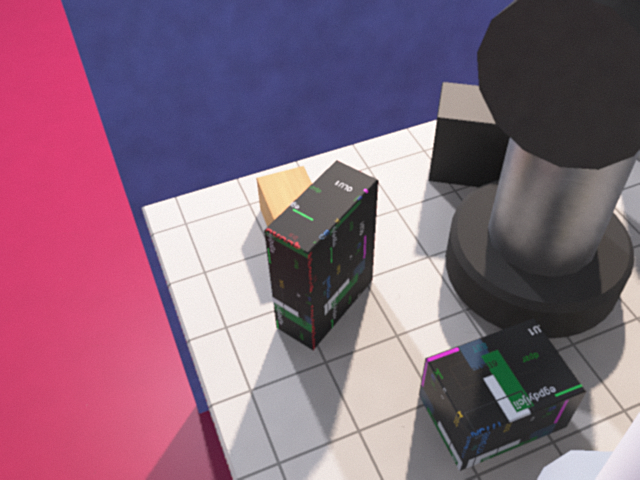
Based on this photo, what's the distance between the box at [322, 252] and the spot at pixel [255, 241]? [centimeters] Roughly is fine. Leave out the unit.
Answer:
12
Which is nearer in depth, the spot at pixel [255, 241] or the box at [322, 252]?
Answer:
box at [322, 252]
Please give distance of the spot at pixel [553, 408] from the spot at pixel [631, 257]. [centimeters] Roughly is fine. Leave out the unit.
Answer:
12
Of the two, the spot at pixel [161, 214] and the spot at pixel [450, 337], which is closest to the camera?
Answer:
spot at pixel [450, 337]
